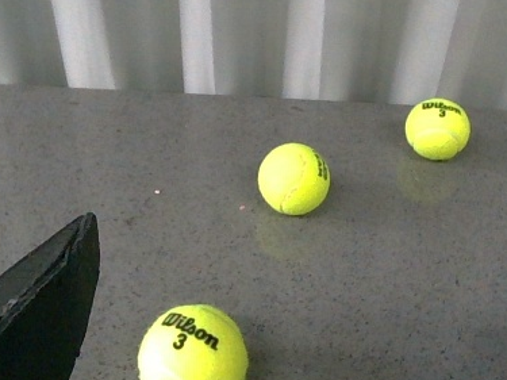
fingers to the ball near (192, 359) forward along the approach axis (centimeters) ... 12.6
required lateral move for the ball near (192, 359) ... left
